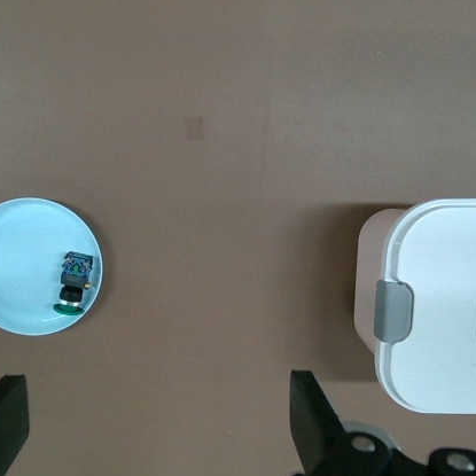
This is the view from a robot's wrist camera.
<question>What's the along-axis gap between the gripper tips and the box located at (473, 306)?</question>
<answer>about 295 mm</answer>
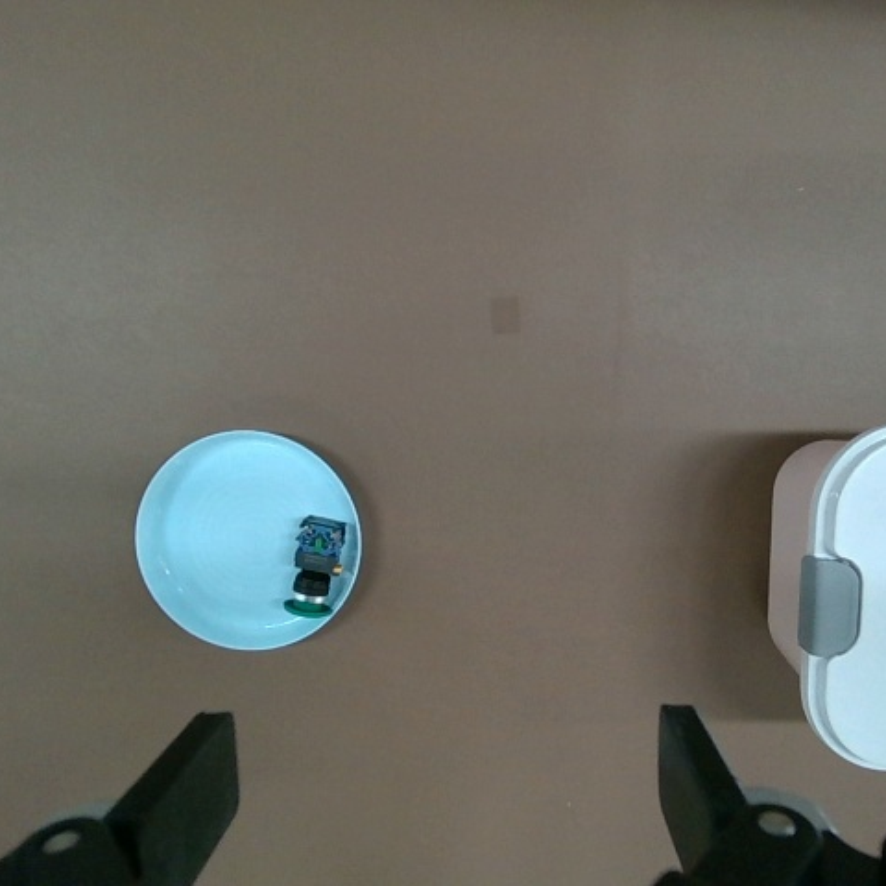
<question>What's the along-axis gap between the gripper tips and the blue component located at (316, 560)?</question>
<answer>about 407 mm</answer>
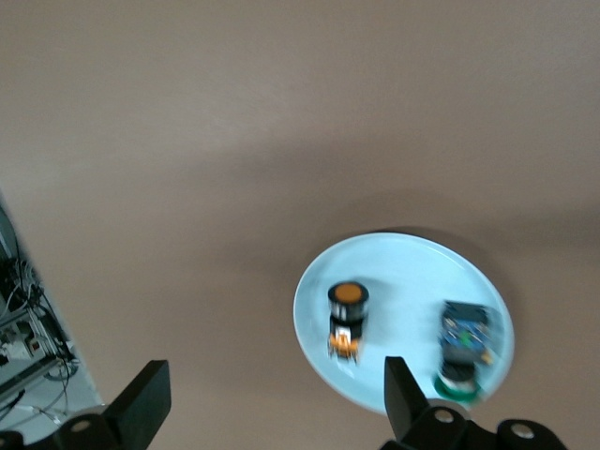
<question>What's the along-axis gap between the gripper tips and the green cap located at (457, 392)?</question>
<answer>about 126 mm</answer>
